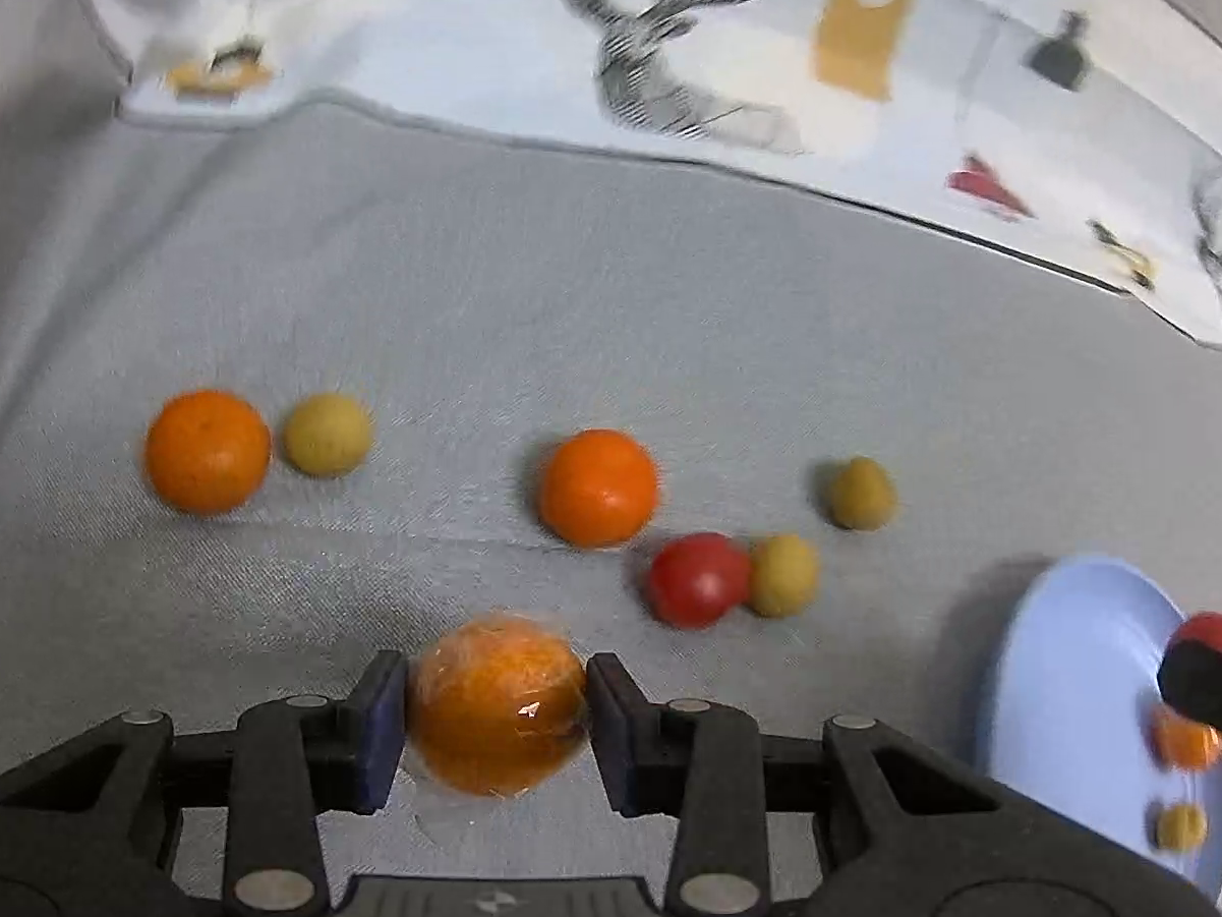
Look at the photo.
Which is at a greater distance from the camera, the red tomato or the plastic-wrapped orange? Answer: the red tomato
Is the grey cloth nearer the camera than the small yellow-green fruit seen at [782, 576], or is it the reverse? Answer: the small yellow-green fruit
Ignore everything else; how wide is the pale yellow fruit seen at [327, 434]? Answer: 3.0 cm
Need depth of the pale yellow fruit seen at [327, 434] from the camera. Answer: 23.0 cm
